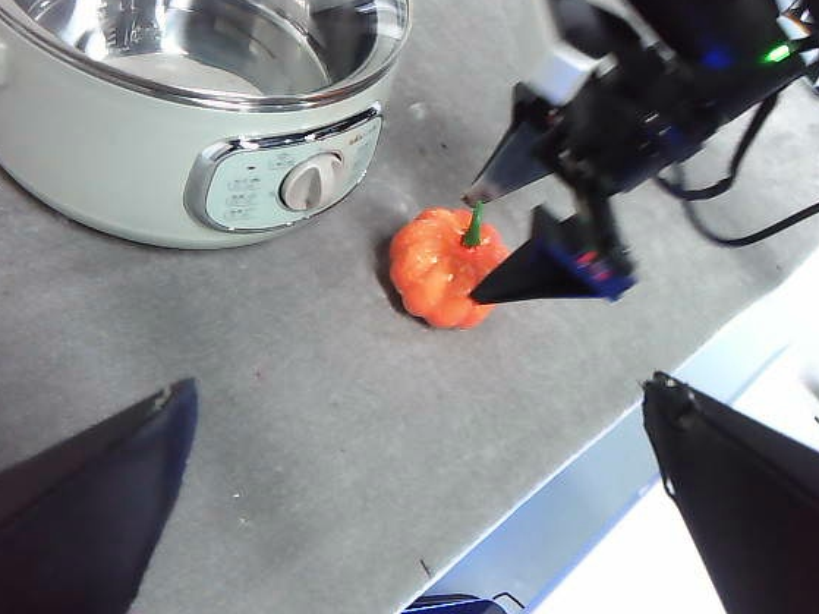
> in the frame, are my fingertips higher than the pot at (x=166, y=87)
no
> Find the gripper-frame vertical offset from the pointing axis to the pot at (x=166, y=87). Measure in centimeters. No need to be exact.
up by 4
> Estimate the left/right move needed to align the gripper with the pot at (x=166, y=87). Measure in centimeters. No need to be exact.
left by 11
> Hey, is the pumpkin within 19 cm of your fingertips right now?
no
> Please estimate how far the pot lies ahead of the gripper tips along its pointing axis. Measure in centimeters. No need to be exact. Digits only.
19
